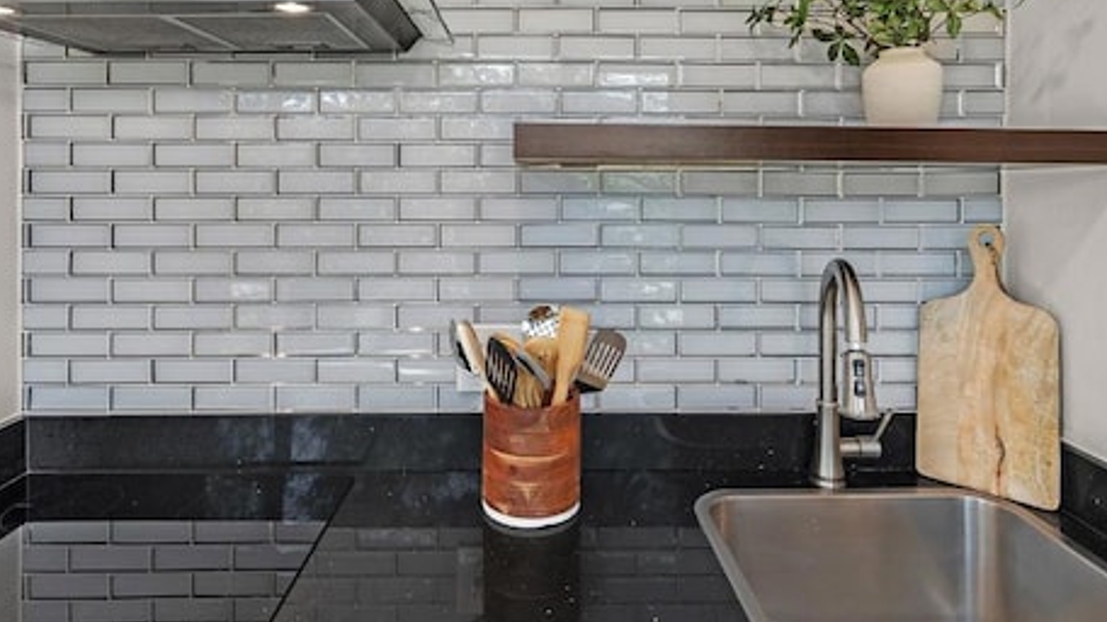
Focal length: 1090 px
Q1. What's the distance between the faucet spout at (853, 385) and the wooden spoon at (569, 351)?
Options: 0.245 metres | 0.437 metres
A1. 0.437 metres

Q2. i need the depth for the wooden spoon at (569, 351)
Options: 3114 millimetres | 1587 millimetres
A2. 1587 millimetres

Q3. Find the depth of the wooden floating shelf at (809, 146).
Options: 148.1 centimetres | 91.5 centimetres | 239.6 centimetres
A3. 148.1 centimetres

